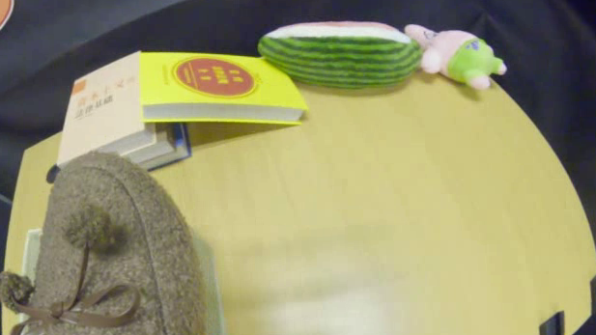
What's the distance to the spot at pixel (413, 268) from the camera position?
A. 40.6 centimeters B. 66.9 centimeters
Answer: A
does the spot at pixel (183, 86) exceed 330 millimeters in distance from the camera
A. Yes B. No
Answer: A
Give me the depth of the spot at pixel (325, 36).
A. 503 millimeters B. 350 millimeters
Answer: A
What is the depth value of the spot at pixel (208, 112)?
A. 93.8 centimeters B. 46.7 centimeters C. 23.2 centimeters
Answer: B
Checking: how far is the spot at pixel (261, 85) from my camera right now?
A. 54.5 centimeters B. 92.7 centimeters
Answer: A
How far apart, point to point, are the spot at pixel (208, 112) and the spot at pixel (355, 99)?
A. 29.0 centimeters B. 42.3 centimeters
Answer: A
